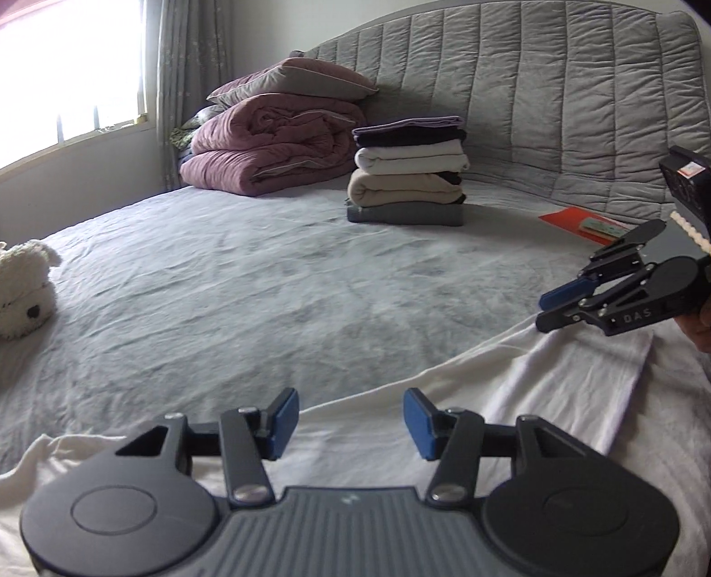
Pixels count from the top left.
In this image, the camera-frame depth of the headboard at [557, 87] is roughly 63.4cm.
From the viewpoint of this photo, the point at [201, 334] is 27.4cm away.
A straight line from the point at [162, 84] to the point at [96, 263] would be 200.0cm long.
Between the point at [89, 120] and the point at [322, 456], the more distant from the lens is the point at [89, 120].
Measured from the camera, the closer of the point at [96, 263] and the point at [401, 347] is the point at [401, 347].
